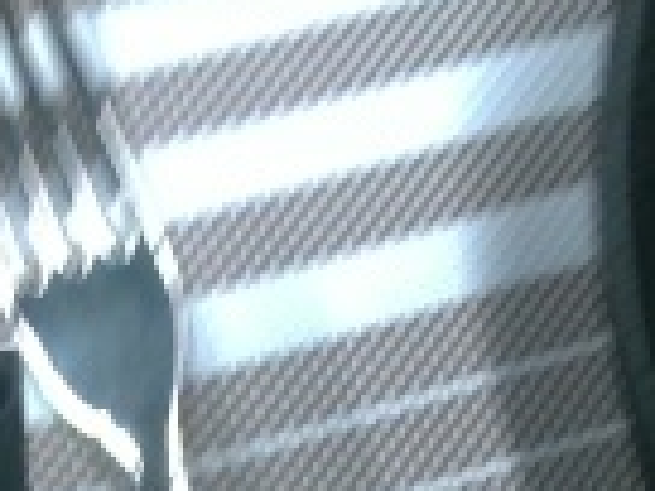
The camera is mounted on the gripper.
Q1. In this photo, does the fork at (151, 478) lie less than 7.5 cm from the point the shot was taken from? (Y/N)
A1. N.

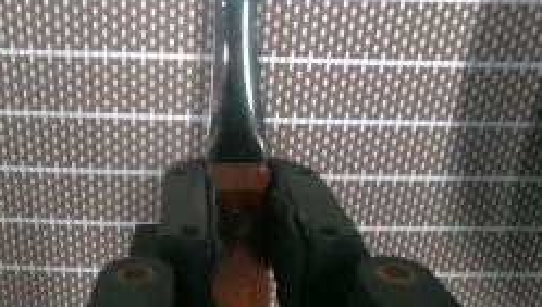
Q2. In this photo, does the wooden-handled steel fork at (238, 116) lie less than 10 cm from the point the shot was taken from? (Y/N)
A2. Y.

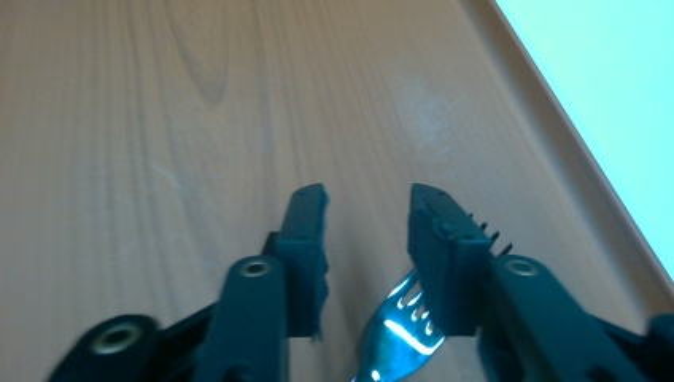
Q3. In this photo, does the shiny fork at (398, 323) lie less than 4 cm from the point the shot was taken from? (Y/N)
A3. N.

